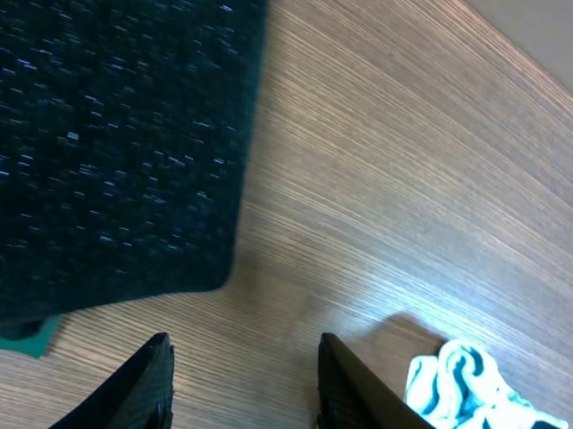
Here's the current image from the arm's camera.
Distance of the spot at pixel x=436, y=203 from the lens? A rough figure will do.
approximately 34 cm
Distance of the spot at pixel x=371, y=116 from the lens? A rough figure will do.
approximately 31 cm
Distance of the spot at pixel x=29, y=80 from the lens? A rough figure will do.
approximately 10 cm
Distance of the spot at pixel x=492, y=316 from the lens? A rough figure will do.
approximately 37 cm
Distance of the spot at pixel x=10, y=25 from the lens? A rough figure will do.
approximately 9 cm
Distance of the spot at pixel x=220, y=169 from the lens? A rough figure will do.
approximately 13 cm
